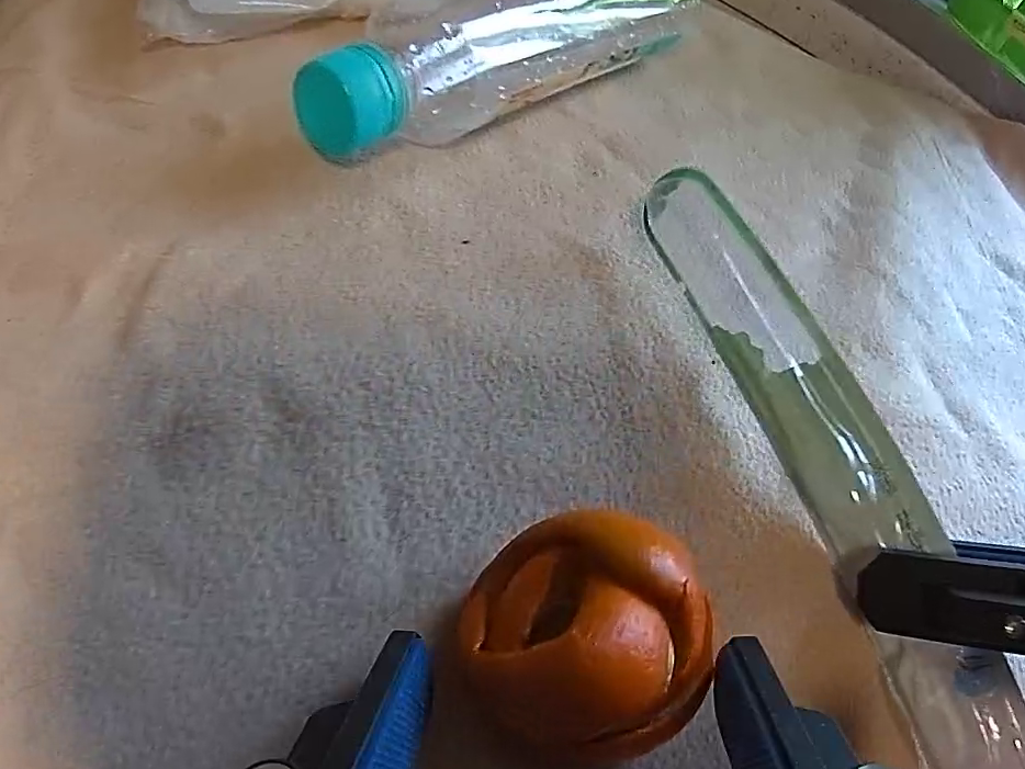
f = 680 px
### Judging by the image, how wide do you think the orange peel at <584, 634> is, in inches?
Around 1.7 inches across.

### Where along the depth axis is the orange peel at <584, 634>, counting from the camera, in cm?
That's 10.3 centimeters.

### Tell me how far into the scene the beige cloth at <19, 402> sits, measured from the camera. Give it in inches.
Around 4.6 inches.

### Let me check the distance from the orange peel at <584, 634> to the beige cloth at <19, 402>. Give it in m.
~0.137 meters

